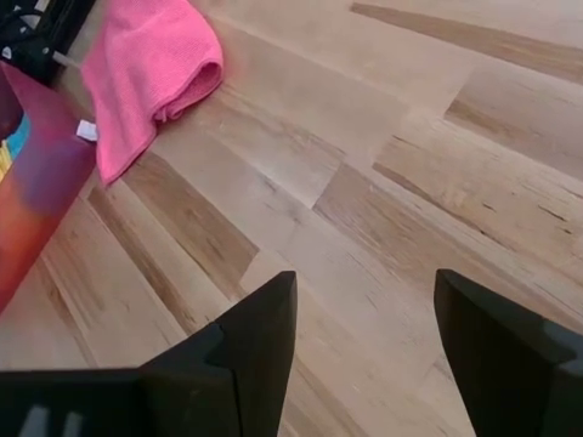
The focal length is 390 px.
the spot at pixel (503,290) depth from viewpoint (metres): 0.187
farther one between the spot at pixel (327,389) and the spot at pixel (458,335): spot at pixel (327,389)
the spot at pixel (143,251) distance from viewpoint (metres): 0.359
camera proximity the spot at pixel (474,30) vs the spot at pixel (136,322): spot at pixel (474,30)
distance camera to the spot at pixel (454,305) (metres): 0.087
